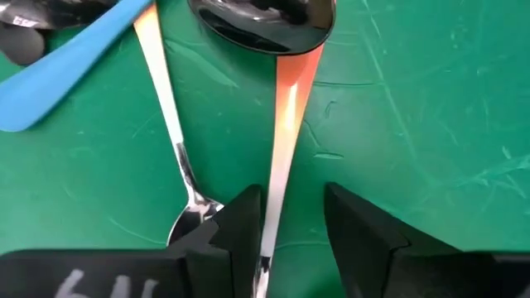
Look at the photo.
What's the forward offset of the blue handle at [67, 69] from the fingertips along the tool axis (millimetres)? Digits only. 14
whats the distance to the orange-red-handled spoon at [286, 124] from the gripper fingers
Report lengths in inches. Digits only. 1.1
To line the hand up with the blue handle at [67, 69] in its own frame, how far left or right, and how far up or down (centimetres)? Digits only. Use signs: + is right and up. -9.0, 4.8
